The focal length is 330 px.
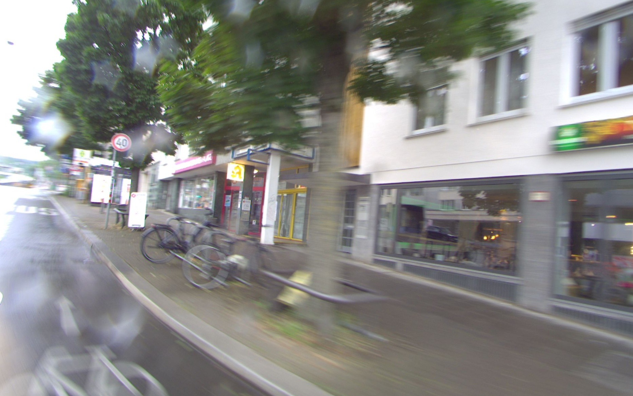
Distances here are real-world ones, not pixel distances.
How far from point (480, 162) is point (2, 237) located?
462 inches

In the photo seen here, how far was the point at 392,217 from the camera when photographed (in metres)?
11.8

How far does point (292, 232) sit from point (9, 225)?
31.1 ft

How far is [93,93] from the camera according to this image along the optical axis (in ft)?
38.7

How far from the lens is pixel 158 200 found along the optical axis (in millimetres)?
26529

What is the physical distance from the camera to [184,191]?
76.6ft

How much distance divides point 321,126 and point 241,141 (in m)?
1.88

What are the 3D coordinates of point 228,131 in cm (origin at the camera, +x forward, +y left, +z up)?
(606, 159, 116)

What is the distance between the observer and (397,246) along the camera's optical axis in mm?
9863

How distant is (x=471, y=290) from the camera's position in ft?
26.0

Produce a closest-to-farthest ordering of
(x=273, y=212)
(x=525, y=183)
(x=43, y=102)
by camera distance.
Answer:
(x=525, y=183), (x=273, y=212), (x=43, y=102)

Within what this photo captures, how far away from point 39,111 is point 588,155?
36696mm

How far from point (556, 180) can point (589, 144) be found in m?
0.84

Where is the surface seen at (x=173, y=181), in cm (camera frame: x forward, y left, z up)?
(2465, 1052, 114)

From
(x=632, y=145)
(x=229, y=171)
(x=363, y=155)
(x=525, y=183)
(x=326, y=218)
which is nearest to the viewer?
(x=326, y=218)

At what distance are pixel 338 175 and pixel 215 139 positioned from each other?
247 centimetres

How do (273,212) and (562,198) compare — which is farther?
(273,212)

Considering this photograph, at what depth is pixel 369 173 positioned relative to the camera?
11.0 metres

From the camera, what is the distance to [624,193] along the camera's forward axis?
7.20 metres

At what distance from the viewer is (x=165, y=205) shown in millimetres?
26098

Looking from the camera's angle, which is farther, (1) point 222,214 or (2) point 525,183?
(1) point 222,214

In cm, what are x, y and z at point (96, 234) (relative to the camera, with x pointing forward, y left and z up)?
(993, 654, -106)

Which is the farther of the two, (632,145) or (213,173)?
(213,173)
